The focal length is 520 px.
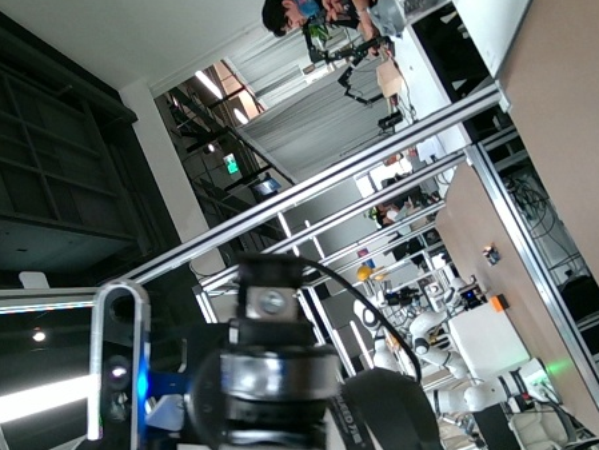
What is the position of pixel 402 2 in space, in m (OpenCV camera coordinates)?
(0.234, -0.505, 1.211)

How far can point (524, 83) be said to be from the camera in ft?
3.56

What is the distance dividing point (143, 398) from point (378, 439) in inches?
5.75

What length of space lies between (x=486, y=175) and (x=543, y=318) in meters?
0.59

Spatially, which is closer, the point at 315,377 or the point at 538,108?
the point at 315,377

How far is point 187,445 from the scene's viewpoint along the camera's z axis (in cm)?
29.8

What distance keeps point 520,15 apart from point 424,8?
0.34m

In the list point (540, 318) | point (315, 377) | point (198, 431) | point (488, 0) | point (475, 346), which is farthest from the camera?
point (475, 346)

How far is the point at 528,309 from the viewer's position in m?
2.10

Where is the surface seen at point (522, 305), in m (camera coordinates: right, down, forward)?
(0.959, 0.346, 2.192)

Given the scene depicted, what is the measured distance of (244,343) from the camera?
23.3cm

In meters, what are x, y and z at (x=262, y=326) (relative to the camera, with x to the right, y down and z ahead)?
(-0.017, 0.047, 0.238)

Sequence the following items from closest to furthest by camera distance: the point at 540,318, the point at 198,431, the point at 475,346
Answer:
the point at 198,431, the point at 540,318, the point at 475,346

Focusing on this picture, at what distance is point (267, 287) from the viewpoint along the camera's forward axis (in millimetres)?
250

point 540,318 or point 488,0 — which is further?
point 540,318

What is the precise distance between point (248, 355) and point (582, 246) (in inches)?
46.00

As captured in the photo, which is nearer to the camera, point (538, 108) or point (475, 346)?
point (538, 108)

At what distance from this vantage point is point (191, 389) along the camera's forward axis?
11.07 inches

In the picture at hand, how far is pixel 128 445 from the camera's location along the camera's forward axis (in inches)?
11.03

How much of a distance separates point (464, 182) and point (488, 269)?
0.68 m

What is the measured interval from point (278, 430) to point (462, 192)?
7.427ft

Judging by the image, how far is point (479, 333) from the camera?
8.501 feet

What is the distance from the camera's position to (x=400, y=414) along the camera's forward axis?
32.0 centimetres
